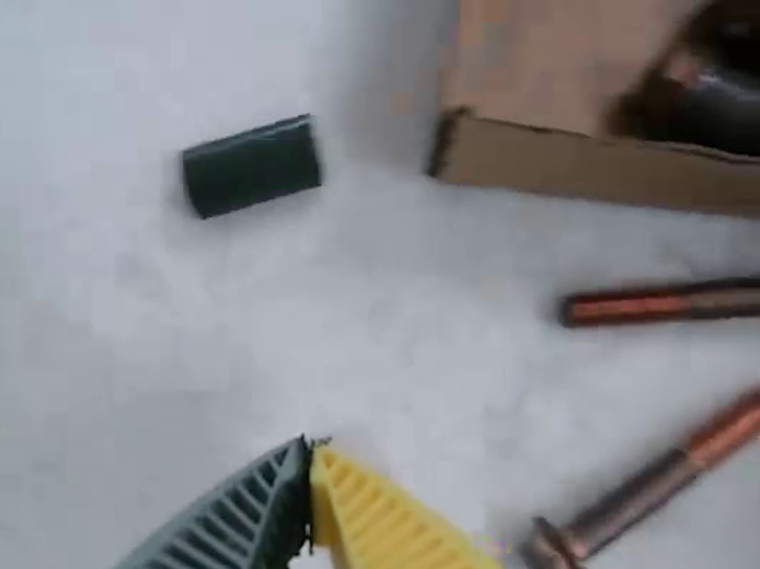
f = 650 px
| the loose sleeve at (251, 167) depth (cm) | 16 |
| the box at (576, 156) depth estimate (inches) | 6 |
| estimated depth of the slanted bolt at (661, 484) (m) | 0.15 |
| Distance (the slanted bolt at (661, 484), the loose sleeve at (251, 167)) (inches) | 5 |
